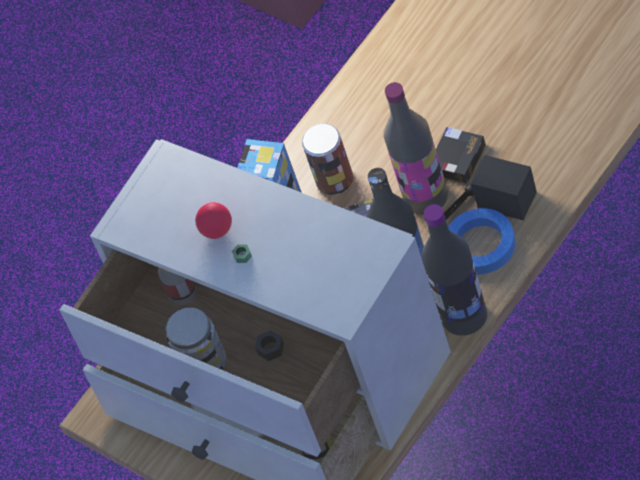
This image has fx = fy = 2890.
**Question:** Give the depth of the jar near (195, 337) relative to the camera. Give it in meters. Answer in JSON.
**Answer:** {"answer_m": 4.41}

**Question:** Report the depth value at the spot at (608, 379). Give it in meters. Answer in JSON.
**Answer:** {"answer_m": 5.36}

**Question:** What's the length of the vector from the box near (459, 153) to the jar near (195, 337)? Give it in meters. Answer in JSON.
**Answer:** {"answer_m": 0.66}

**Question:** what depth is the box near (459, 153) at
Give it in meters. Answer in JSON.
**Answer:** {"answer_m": 4.83}

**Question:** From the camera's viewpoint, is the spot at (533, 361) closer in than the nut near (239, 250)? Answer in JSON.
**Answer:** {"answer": false}

